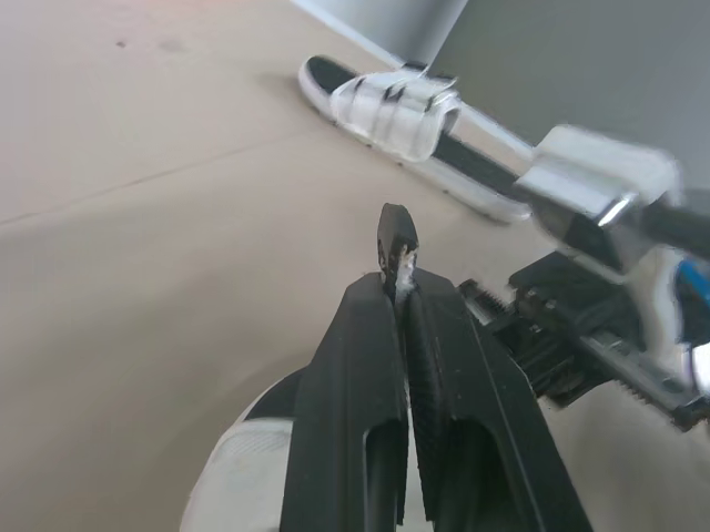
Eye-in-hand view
What distance separates the spot at 74,210 from the camera?
[1] 40.8cm
[2] 19.9cm
[3] 172.4cm
[4] 83.9cm
Answer: [2]
Which one is more distant from the lens: the spot at 352,78 or the spot at 516,391?
[1] the spot at 352,78
[2] the spot at 516,391
Answer: [1]
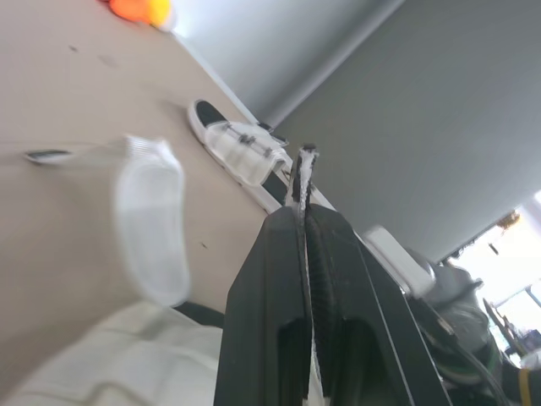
What distance separates the spot at 362,249 from the camera?
[1] 7.2cm
[2] 3.8cm
Answer: [1]
Which one is more distant from the lens: the spot at 152,315 or the spot at 472,315?
[1] the spot at 472,315
[2] the spot at 152,315
Answer: [1]
